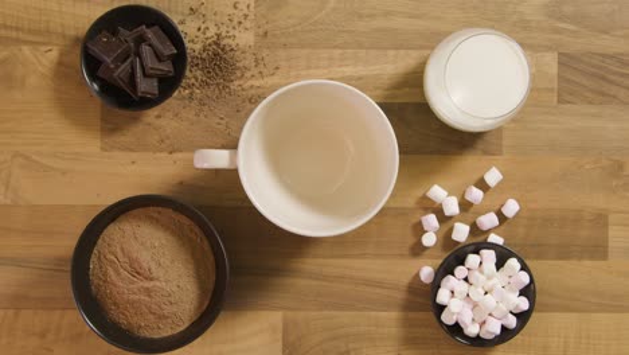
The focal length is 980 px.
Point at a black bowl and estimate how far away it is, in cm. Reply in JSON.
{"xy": [131, 23], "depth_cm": 72.2}
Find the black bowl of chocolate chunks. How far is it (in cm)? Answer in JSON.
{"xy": [133, 57], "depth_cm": 70.4}
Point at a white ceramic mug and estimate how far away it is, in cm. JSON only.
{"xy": [315, 159], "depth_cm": 73.3}
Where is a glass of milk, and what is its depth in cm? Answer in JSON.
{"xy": [476, 80], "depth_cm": 71.3}
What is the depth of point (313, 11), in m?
0.73
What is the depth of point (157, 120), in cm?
73.1
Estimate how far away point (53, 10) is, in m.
0.73
